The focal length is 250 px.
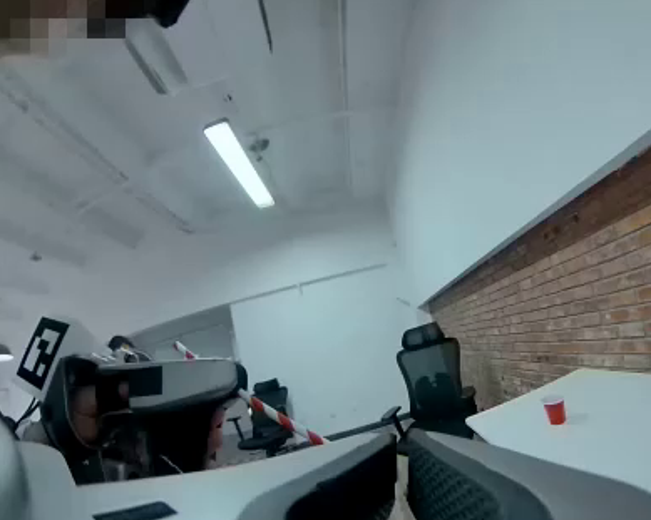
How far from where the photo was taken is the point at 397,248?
3577 millimetres

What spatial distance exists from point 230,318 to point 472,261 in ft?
11.80

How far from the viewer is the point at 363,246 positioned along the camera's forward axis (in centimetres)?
367.7

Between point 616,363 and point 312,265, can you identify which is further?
point 312,265

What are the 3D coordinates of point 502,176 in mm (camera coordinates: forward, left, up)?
(957, -768, 416)

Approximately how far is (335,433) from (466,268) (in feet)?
9.44

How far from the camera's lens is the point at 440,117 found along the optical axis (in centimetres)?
144.5

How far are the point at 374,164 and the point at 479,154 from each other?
6.977ft

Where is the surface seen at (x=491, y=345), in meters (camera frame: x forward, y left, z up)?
(1.544, -1.219, -0.624)

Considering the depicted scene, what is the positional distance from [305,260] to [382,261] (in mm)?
1102

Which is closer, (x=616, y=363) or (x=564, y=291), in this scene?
(x=616, y=363)

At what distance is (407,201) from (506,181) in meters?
1.66

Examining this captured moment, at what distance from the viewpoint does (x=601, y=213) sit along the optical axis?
564 millimetres

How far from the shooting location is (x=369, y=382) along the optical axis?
3125mm

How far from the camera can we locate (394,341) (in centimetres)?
322.0

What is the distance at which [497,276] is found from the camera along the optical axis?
1351mm

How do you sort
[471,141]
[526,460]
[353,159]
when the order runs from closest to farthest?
[526,460] < [471,141] < [353,159]

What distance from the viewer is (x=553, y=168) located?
649mm

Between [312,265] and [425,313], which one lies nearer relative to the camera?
[425,313]

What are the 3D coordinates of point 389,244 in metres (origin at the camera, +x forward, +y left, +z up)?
(3.625, -0.905, 0.233)

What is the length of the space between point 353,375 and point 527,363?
2.45m

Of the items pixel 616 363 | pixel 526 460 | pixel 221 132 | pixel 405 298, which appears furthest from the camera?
pixel 405 298

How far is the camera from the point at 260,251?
12.803ft
